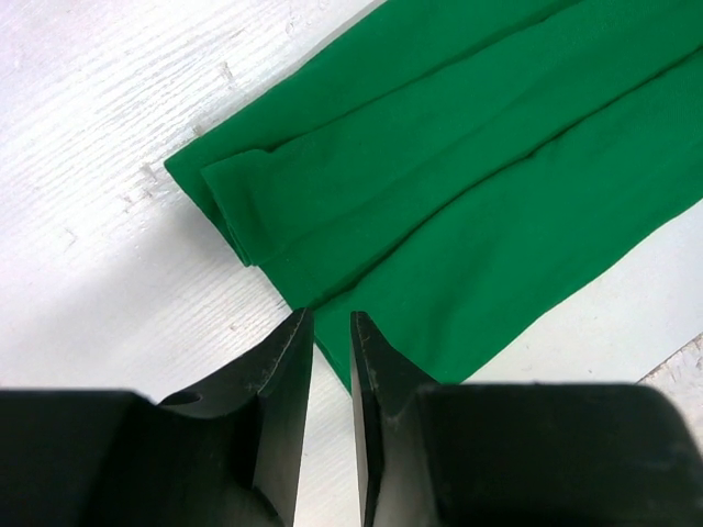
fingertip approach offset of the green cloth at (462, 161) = 0.11 m
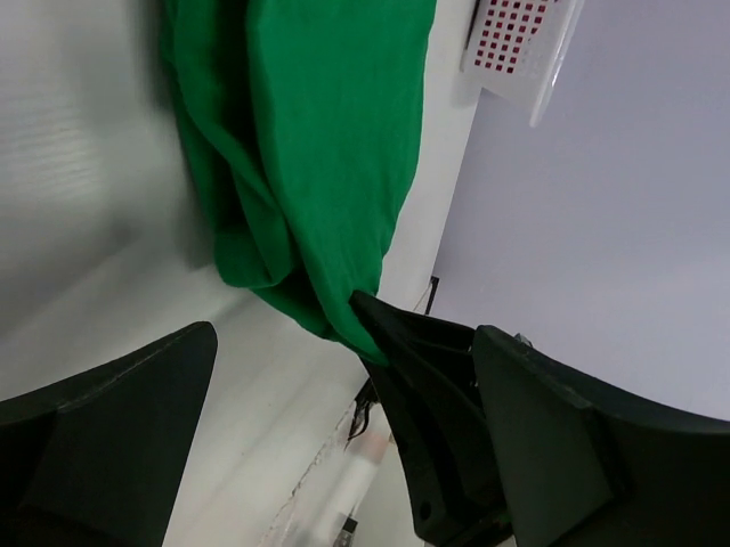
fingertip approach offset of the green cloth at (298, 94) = 0.09 m
